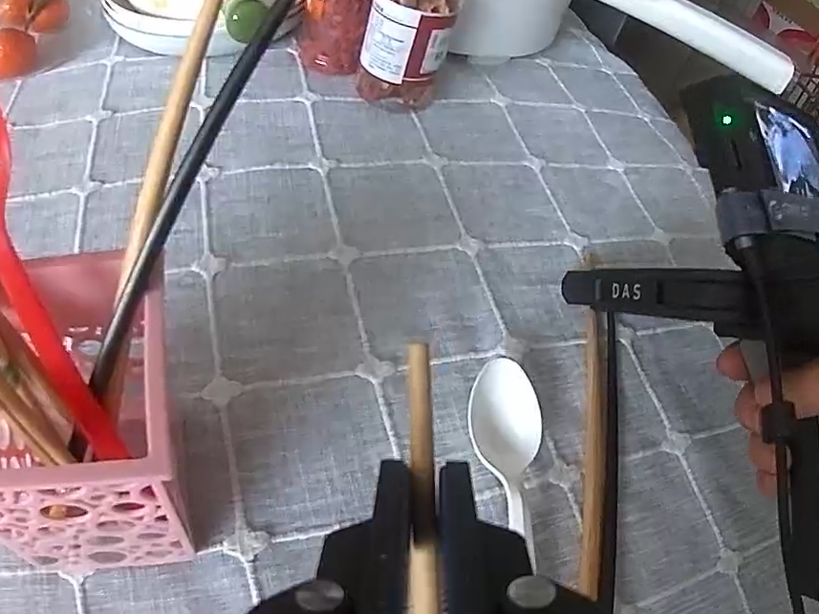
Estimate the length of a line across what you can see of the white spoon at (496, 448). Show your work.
Real size ≈ 3.0 cm
Endpoints: (473, 448), (538, 448)
Size in the image = 538 - 473 = 65 px
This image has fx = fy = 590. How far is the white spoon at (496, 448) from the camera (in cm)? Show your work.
Depth = focal length × real size / size in the image = 590 × 3.0 / 65 = 27.2 cm
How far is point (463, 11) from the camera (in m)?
0.387
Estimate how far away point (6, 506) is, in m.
0.128
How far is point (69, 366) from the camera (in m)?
0.150
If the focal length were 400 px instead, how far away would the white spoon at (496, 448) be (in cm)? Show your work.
Depth = focal length × real size / size in the image = 400 × 3.0 / 65 = 18.5 cm
